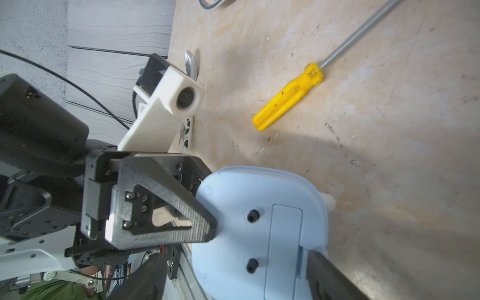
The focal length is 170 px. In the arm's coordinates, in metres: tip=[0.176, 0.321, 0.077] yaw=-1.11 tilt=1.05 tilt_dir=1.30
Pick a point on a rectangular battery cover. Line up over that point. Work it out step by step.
Rectangular battery cover: at (284, 234)
Where the gripper would land: (253, 250)
Error right in the picture ≈ 0.017 m
Error up in the picture ≈ 0.011 m
Picture right, in the arm's axes = (cos(yaw), sin(yaw)) = (cos(-1.11), sin(-1.11)) = (0.445, -0.896)
Picture up, in the arm's axes = (-sin(yaw), cos(yaw)) = (0.896, 0.445)
Move = error right * picture right + error up * picture up = 0.017 * (0.445, -0.896) + 0.011 * (0.896, 0.445) = (0.017, -0.010) m
Target = tip + move = (0.176, 0.321) + (0.017, -0.010) = (0.193, 0.311) m
Length of the move = sqrt(0.017^2 + (-0.010)^2) = 0.01972 m
Already lined up (within 0.02 m)? 0.01972 < 0.02, so yes
